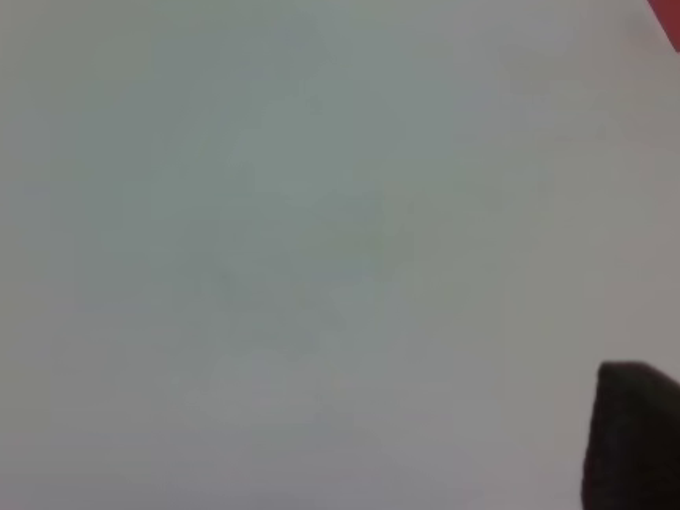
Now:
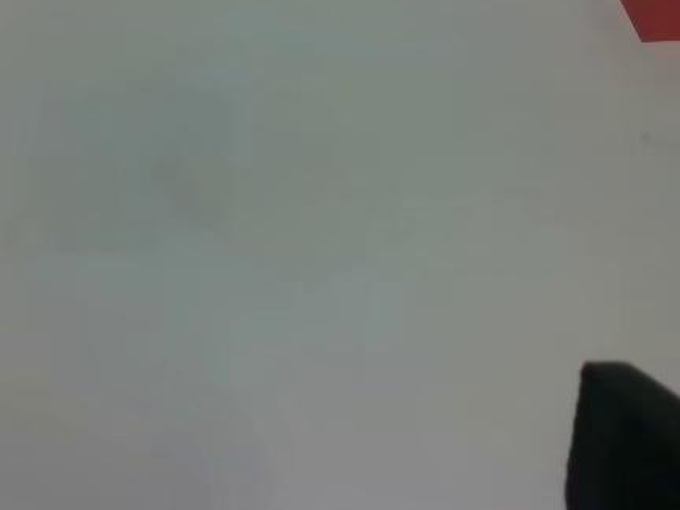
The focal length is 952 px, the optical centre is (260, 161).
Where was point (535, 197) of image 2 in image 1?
[580, 245]
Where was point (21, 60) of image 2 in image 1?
[50, 160]
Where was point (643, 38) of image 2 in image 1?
[676, 47]
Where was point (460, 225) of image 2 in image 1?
[506, 287]
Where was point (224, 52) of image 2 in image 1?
[249, 122]
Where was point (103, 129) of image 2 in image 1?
[140, 226]
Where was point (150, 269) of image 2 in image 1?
[205, 374]
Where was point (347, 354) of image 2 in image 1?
[407, 444]
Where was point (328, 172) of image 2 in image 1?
[367, 244]
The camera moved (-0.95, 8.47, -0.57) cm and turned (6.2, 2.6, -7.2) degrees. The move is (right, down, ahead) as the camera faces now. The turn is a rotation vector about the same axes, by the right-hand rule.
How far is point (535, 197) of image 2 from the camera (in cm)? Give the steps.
Match in image 1: (580, 245)
Lens distortion: small
With the camera's turn undone = (580, 245) rotated by (-6.2, -2.6, 7.2) degrees = (518, 385)
Disparity in y = 385 - 197 = 188 px
Pixels from centre = 385 - 161 = 224 px
Depth = (focal length × move down - pixels from centre × move ahead) / disparity = (952 × 8.47 - 224 × (-0.57)) / 188 = (8063.44 - (-127.68)) / 188 = 8191.12 / 188 = 43.6 cm
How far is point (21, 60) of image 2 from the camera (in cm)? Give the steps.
Match in image 1: (50, 160)
Lens distortion: small
With the camera's turn undone = (50, 160) rotated by (-6.2, -2.6, 7.2) degrees = (-1, 234)
Disparity in y = 234 - 60 = 174 px
Pixels from centre = 234 - 161 = 73 px
Depth = (focal length × move down - pixels from centre × move ahead) / disparity = (952 × 8.47 - 73 × (-0.57)) / 174 = (8063.44 - (-41.61)) / 174 = 8105.05 / 174 = 46.6 cm
